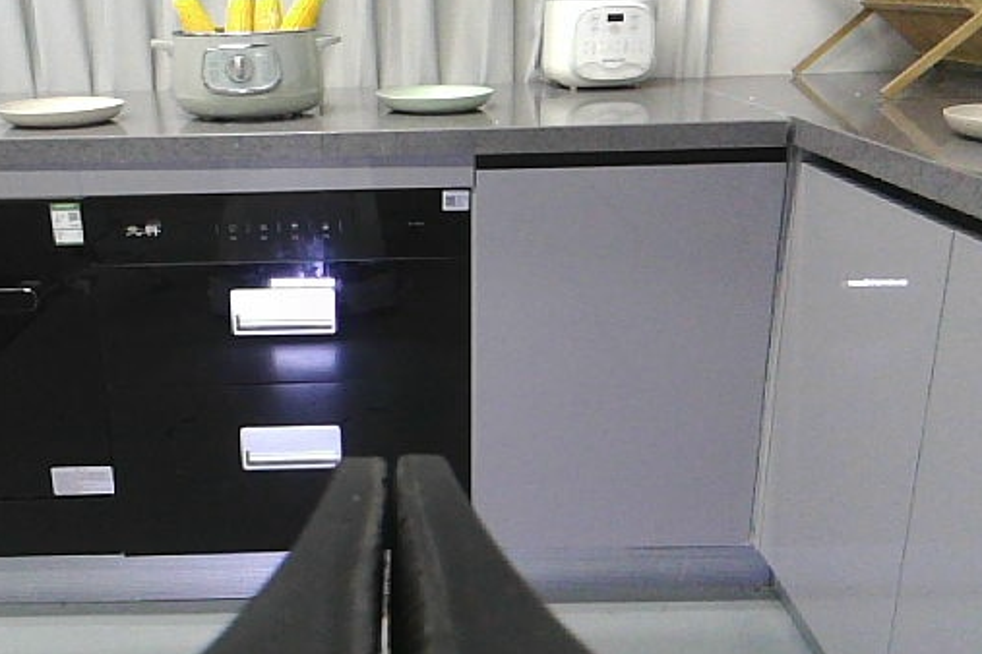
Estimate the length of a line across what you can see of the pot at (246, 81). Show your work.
True size ≈ 12.4 cm
Opposite edges: (245, 34), (247, 117)
Apparent size = √((247 − 245)² + (117 − 34)²) = 83 px
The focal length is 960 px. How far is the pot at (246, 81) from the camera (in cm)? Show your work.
Depth = focal length × true size / apparent size = 960 × 12.4 / 83 = 143.4 cm
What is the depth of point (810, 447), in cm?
137.2
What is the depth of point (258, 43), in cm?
145.7
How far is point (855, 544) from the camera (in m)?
1.242
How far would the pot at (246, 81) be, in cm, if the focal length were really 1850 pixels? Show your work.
Depth = focal length × true size / apparent size = 1850 × 12.4 / 83 = 276.4 cm
